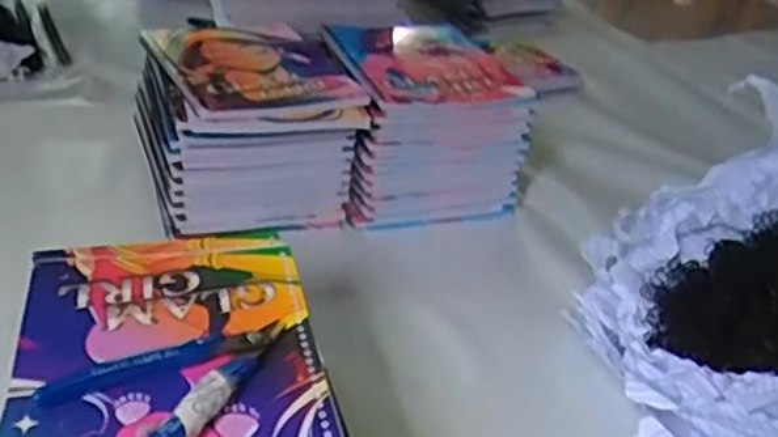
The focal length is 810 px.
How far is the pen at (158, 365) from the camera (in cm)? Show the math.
Edge pixels: (34, 397), (282, 328)
Physical size parallel to the image plane ~ 12.4 cm
Apparent size = sqrt((282 - 34)**2 + (397 - 328)**2) = 257 px
Depth = focal length * physical size / apparent size = 810 * 12.4 / 257 = 39.1 cm
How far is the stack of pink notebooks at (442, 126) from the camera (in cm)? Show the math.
Edge pixels: (322, 28), (511, 208)
Physical size parallel to the image plane ~ 25.2 cm
Apparent size = sqrt((511 - 322)**2 + (208 - 28)**2) = 261 px
Depth = focal length * physical size / apparent size = 810 * 25.2 / 261 = 78.2 cm
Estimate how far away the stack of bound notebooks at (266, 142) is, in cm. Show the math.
Edge pixels: (135, 121), (370, 121)
Physical size parallel to the image plane ~ 21.9 cm
Apparent size = 370 - 135 = 235 px
Depth = focal length * physical size / apparent size = 810 * 21.9 / 235 = 75.5 cm
